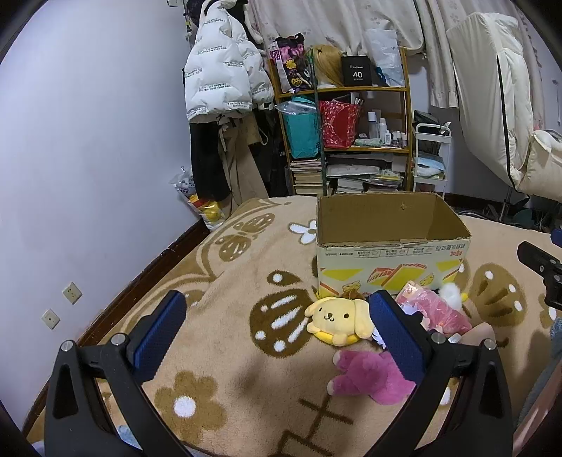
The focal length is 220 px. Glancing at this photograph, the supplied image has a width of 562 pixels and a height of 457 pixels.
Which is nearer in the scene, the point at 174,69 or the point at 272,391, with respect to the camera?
the point at 272,391

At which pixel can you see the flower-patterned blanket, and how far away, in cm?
(245,386), 23.5 cm

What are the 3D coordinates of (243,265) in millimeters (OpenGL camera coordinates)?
(-69, -73, -425)

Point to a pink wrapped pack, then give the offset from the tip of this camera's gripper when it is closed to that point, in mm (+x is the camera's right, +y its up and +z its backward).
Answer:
[433, 309], offset (219, -78, -99)

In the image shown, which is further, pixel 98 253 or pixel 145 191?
pixel 145 191

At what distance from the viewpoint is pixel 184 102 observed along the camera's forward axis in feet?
3.595

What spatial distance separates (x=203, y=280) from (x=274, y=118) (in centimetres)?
110.1

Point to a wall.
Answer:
(87, 140)

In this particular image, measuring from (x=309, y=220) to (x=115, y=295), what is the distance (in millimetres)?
1102

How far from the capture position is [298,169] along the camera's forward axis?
3.864ft

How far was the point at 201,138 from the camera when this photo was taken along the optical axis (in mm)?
1011

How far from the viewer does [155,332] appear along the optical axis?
7.0 centimetres

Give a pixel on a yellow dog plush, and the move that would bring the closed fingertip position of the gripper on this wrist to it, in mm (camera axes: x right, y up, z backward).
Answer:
(339, 320), offset (76, -78, -114)

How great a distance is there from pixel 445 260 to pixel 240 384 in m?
0.344

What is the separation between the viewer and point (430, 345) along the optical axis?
0.055 m

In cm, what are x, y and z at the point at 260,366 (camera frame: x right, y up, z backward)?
(-2.4, -19.3, -26.0)

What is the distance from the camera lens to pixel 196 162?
106.9 centimetres

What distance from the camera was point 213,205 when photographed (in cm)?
123.2

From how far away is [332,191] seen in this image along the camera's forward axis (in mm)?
1233

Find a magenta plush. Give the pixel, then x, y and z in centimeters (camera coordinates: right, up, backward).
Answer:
(369, 378), at (10.4, -16.9, -18.6)

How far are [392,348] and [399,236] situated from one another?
384 millimetres

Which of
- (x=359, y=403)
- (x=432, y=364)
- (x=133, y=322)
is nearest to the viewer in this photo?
(x=432, y=364)
